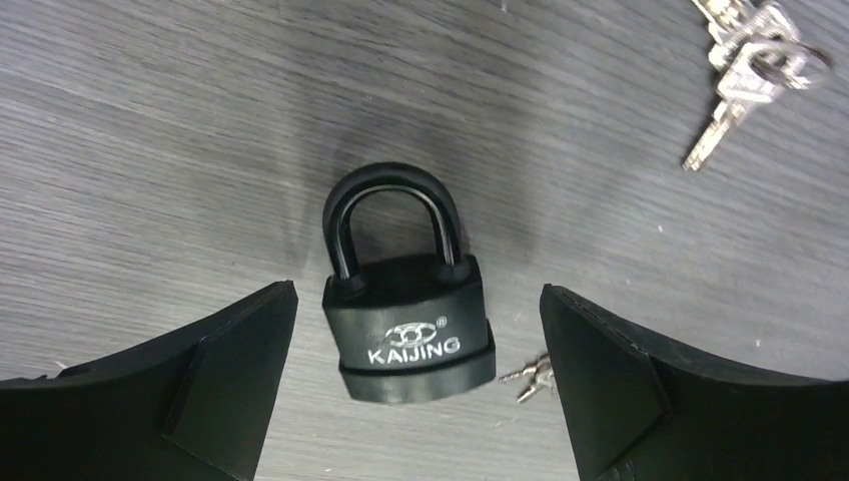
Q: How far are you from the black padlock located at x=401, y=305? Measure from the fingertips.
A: 1.4 centimeters.
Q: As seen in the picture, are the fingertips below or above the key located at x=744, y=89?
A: Below.
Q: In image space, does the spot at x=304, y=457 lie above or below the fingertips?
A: Below.
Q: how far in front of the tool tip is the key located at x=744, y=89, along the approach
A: 2.8 centimeters.
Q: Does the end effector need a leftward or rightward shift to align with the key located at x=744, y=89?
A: Right.
